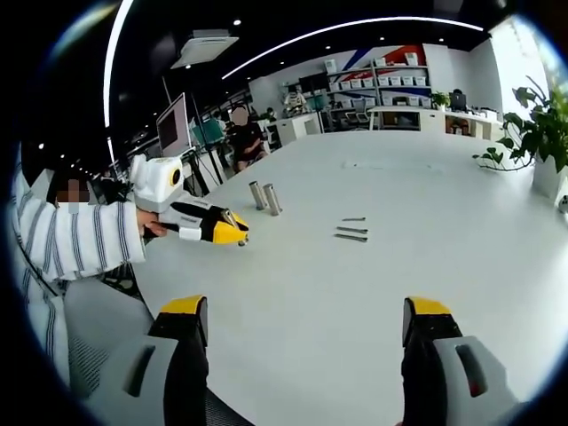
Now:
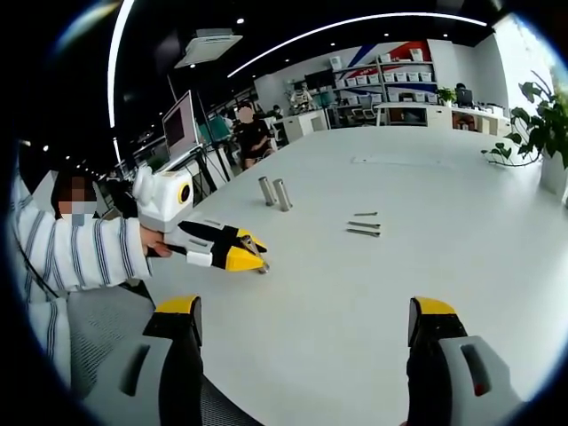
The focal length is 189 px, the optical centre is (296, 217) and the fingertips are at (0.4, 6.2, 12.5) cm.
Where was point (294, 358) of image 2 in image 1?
[285, 358]
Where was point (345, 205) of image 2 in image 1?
[335, 210]
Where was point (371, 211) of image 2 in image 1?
[359, 216]
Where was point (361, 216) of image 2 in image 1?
[349, 221]
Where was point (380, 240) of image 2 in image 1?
[368, 244]
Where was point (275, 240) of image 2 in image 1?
[266, 242]
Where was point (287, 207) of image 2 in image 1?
[277, 211]
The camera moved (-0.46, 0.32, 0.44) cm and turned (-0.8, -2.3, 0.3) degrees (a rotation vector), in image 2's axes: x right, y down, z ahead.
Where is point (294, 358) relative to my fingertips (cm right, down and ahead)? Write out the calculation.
In image 1: (285, 358)
Lens distortion: too large to triangulate
Depth ≈ 14.7 cm
Right of the camera ≈ -0.2 cm
Down from the camera ≈ 13.8 cm
Offset = (right, down, depth) - fingertips = (-0.2, 13.8, 14.7) - (0.4, 6.2, 12.5) = (-0.6, 7.6, 2.2) cm
Between the fingers? no
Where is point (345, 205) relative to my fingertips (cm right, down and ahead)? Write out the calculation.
In image 1: (335, 210)
Lens distortion: small
With the camera's turn undone = (335, 210) rotated by (0.8, 2.3, -0.3) degrees = (343, 207)
Disparity in x = 343 - 345 = -2 px, too small to triangulate
Depth ≈ 34.4 cm
Right of the camera ≈ 9.2 cm
Down from the camera ≈ -2.2 cm
Offset = (right, down, depth) - fingertips = (9.2, -2.2, 34.4) - (0.4, 6.2, 12.5) = (8.8, -8.4, 21.9) cm
Between the fingers? no
